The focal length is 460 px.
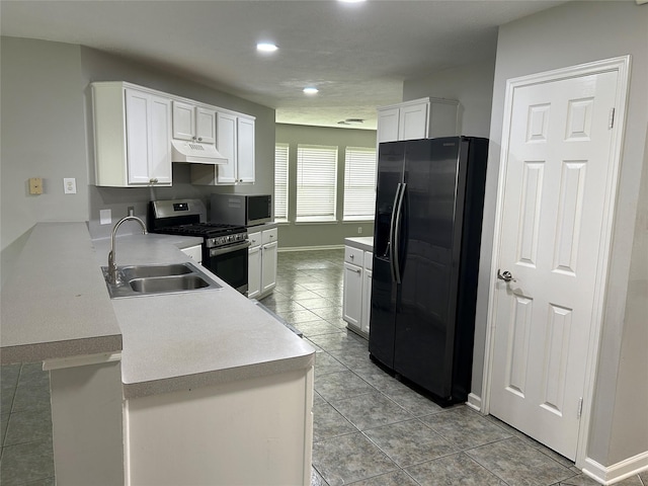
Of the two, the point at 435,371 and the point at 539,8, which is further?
the point at 435,371

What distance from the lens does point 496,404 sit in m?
2.93

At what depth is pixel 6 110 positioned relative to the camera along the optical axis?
3.35 meters

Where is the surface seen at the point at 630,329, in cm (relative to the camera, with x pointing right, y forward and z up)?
(150, 227, -42)

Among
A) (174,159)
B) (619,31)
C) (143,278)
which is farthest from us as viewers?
(174,159)

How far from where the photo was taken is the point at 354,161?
944 cm

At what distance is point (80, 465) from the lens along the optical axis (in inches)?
45.0

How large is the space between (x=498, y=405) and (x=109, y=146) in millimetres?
3364

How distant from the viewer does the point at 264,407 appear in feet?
4.93

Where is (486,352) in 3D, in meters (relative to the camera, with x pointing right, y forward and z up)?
(1.04, 2.97, -0.70)

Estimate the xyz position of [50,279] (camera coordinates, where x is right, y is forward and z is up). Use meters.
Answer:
(-0.98, 1.65, -0.13)

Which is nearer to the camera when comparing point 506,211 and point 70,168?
point 506,211

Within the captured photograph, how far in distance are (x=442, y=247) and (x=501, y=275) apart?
1.29 feet

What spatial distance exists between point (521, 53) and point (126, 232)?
3.39 m

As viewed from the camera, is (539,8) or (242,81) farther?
(242,81)

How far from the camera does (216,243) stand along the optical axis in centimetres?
429

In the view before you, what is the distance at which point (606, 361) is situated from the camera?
90.5 inches

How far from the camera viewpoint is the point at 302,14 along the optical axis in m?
2.71

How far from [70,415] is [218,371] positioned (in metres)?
0.40

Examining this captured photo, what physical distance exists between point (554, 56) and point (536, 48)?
0.14 meters

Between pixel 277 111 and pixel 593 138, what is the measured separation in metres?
5.40

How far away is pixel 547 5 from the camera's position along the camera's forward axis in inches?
96.7

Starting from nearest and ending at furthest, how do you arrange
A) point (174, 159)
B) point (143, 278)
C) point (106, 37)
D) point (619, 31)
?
point (619, 31)
point (143, 278)
point (106, 37)
point (174, 159)
